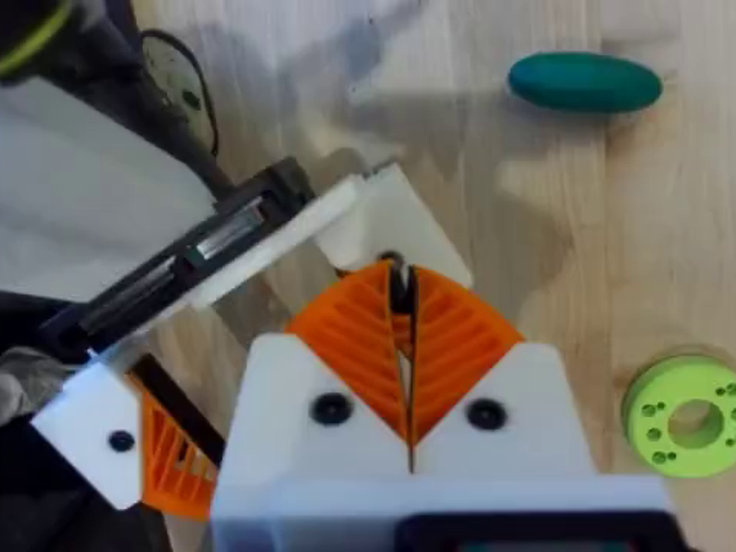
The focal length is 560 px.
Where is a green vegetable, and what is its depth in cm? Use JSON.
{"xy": [586, 80], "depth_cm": 32.4}
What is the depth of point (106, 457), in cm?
22.7
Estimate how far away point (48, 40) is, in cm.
10.4
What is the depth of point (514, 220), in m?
0.377
